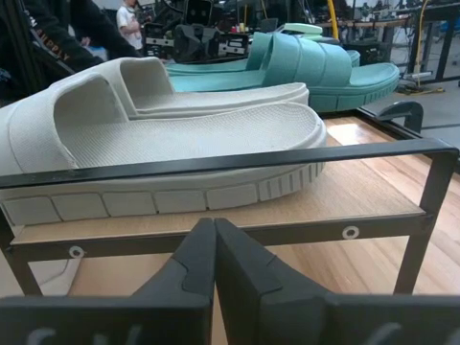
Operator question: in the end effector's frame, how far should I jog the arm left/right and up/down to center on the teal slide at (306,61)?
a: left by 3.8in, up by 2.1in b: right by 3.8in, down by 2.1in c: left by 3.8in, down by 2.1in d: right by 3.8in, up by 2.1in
d
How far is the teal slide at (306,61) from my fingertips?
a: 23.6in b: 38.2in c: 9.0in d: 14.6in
c
